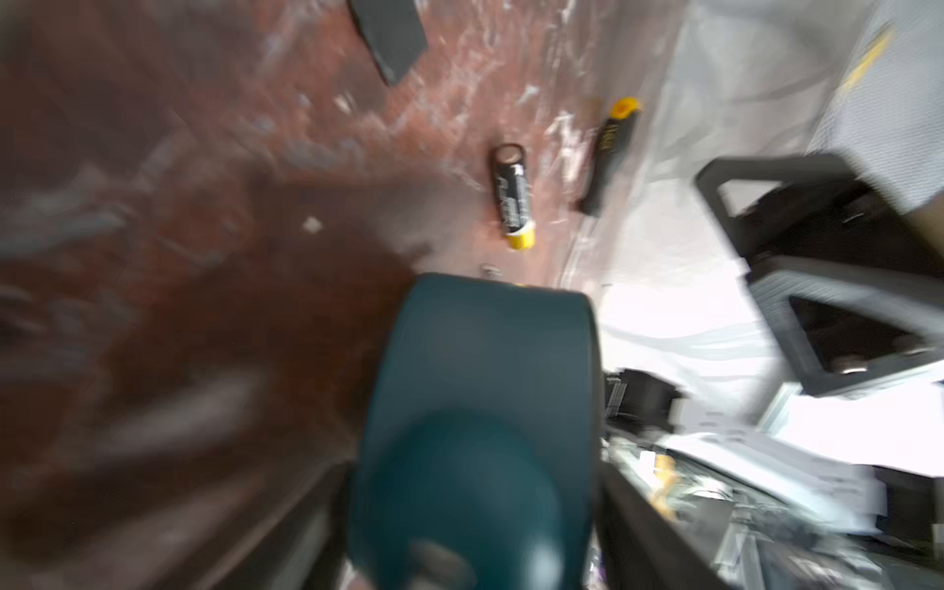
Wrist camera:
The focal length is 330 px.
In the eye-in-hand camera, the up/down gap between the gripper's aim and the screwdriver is 2.4 inches up.
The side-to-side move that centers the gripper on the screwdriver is 4.3 inches to the right.
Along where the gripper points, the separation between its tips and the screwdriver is 8.6 inches.
